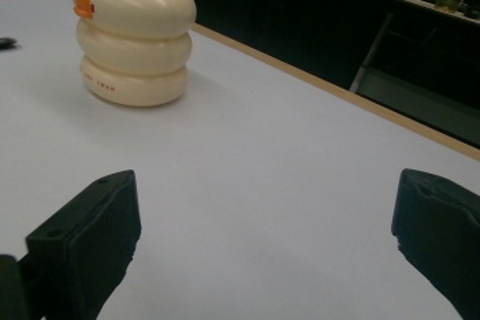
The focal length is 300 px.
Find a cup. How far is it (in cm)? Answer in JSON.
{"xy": [136, 52], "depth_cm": 24.7}
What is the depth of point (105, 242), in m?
0.07
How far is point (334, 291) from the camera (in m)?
0.18
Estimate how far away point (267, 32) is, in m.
1.59
